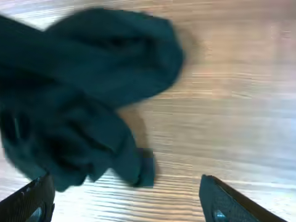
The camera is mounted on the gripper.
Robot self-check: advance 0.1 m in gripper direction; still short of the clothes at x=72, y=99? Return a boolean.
true
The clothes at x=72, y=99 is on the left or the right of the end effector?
left
